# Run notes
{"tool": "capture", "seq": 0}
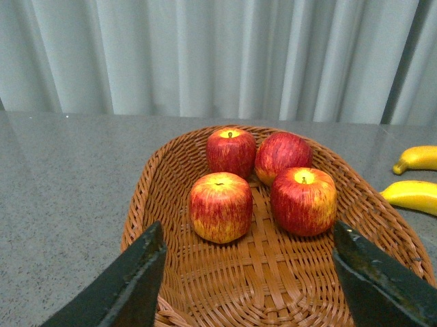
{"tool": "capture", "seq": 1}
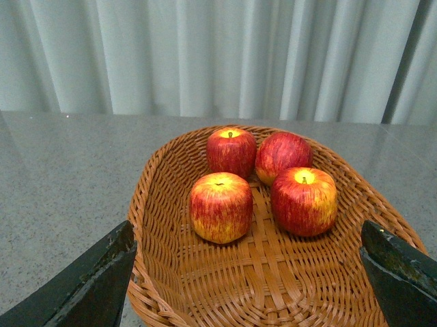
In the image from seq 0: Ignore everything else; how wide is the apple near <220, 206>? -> 6.3cm
